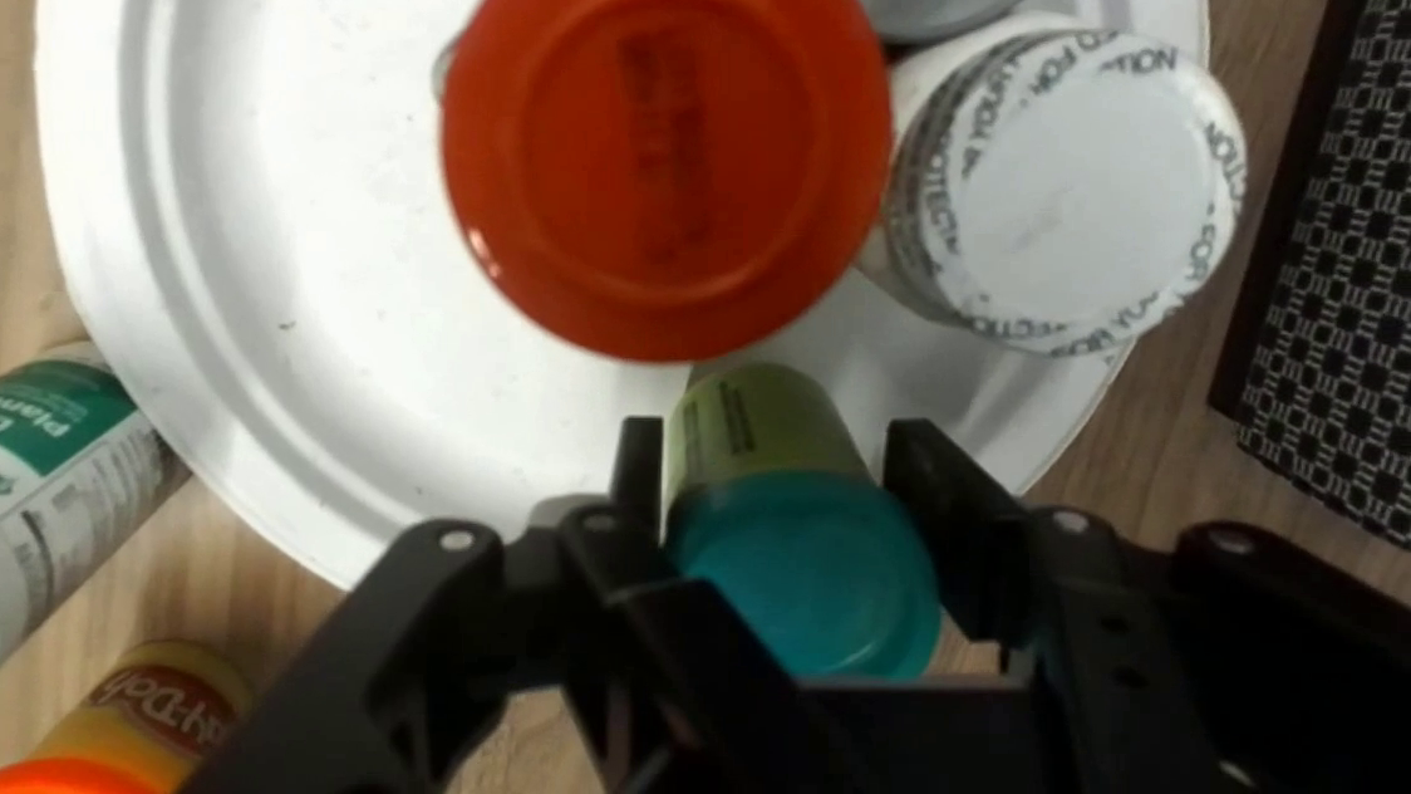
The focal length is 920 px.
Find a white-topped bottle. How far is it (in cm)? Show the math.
Location: (1072, 197)
Endpoints: (1027, 351), (1089, 26)
Span in pixels = √((1089 - 1027)² + (351 - 26)²) = 331 px
True span ≈ 3.9 cm
Depth = focal length · true span / span in pixels = 920 · 3.9 / 331 = 10.8 cm
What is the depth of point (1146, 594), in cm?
11.1
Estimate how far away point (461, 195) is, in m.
0.09
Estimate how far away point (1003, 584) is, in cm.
12.9
